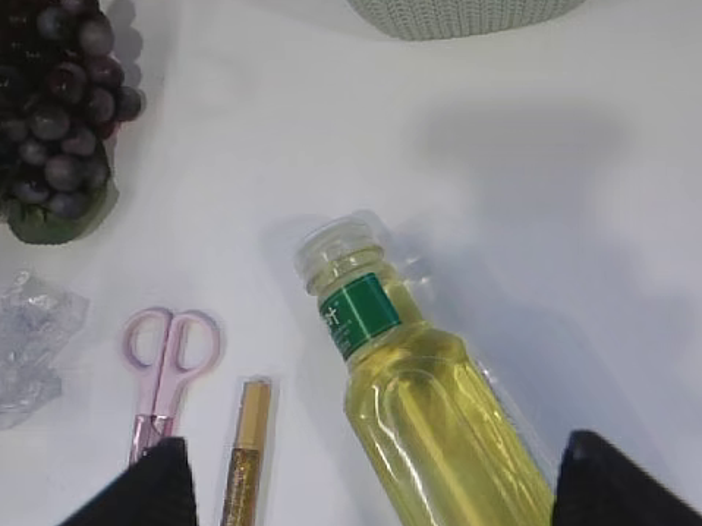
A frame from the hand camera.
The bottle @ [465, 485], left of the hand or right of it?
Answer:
right
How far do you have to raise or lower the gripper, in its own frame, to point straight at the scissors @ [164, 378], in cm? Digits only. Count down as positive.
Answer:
11
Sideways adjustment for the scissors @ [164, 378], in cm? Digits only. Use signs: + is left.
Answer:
10
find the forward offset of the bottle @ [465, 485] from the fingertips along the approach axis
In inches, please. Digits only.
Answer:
5
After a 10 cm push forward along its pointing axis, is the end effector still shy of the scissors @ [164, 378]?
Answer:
Yes.
